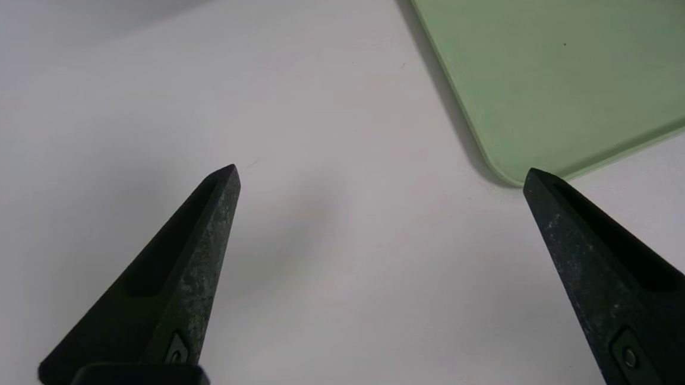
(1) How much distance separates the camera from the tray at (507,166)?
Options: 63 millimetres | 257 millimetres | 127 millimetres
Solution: 257 millimetres
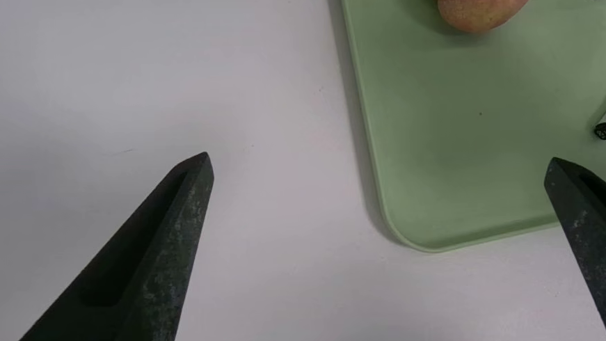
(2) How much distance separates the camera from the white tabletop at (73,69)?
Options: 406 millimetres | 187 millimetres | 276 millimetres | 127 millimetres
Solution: 276 millimetres
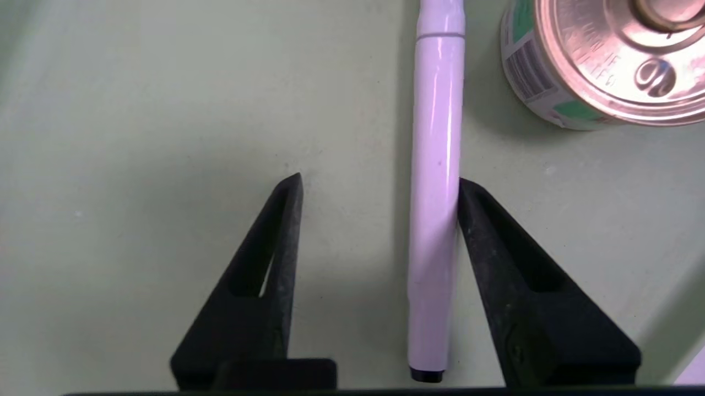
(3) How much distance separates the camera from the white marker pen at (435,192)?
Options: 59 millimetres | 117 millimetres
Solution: 117 millimetres
